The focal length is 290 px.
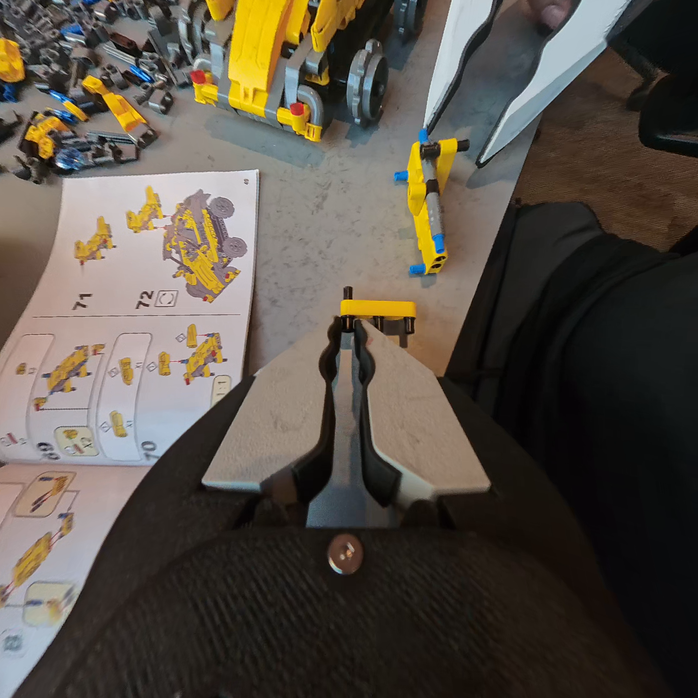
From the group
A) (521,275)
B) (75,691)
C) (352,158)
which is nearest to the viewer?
(75,691)

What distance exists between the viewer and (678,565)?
13.1 centimetres

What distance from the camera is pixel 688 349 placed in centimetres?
15.0

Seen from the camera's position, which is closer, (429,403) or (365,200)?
(429,403)

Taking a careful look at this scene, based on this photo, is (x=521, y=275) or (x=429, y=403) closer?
(x=429, y=403)

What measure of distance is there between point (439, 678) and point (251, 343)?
0.509 ft

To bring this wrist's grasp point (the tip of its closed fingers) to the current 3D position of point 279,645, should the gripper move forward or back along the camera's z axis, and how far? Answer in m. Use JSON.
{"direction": "back", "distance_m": 0.112}

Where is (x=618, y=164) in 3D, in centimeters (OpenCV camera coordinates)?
(88.9, -60.9, 96.7)

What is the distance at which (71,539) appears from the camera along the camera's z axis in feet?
0.438

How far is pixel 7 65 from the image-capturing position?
202 mm

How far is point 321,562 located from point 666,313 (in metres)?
0.227

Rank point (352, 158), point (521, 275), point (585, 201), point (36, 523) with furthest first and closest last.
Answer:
point (585, 201), point (521, 275), point (352, 158), point (36, 523)

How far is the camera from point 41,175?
192mm

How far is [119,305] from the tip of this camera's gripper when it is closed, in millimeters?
134

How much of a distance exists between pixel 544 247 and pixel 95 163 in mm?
356

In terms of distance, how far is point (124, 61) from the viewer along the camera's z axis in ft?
0.709

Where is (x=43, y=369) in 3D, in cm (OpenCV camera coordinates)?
(-15.8, 1.0, 15.2)

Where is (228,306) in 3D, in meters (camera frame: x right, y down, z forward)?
(-0.069, -0.025, 0.169)

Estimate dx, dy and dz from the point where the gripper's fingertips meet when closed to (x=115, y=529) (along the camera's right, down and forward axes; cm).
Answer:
(-4.5, 5.0, -9.6)

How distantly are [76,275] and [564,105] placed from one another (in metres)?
1.480

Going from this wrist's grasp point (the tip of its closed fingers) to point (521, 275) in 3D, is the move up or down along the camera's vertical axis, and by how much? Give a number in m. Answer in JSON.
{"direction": "up", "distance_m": 0.051}

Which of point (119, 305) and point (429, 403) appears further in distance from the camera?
point (119, 305)

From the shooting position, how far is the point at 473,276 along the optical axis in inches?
6.86

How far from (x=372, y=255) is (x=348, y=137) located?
8.9 centimetres

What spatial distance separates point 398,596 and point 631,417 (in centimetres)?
18.3

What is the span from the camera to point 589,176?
96.1cm

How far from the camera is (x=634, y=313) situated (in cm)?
18.1
